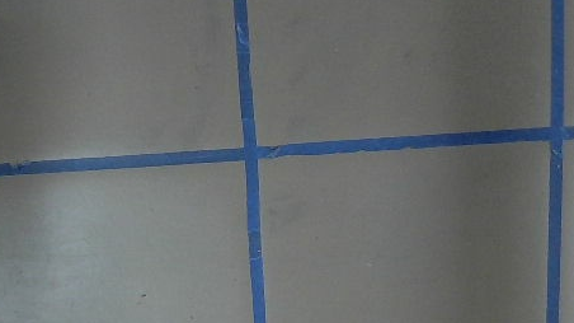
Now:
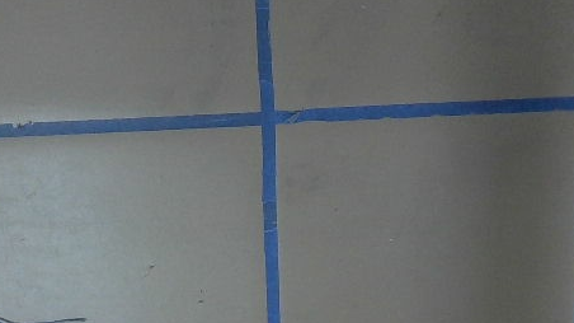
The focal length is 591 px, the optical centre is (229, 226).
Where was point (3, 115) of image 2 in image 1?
[1, 155]
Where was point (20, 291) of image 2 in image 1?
[19, 322]
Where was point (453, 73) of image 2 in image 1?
[422, 108]
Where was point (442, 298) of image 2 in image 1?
[420, 319]
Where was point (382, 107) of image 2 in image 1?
[357, 141]
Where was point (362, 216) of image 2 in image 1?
[342, 243]
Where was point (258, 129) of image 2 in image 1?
[241, 163]
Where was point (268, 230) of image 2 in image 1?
[253, 258]
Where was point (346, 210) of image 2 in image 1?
[326, 238]
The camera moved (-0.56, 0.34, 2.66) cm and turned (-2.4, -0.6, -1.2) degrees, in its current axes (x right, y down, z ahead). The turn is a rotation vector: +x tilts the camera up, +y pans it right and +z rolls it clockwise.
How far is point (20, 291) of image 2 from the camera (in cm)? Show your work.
Same point in image 1: (19, 322)
Lens distortion: small
Corrected for the turn = (19, 322) rotated by (2.4, 0.6, 1.2) degrees = (25, 292)
Parallax in x = 25 − 20 = 5 px, too small to triangulate
Depth ≈ 46.8 cm
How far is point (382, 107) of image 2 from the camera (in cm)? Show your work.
Same point in image 1: (357, 141)
Lens distortion: small
Corrected for the turn = (357, 141) rotated by (2.4, 0.6, 1.2) degrees = (366, 118)
Parallax in x = 366 − 382 = -16 px
Pixels from centre = 366 − 229 = 137 px
Depth = (focal length × move right − pixels from centre × move ahead) ÷ parallax = (591 × (-0.56) − 137 × 2.66) ÷ (-16) = (-330.96 − 364.42) ÷ (-16) = -695.38 ÷ (-16) = 43.5 cm
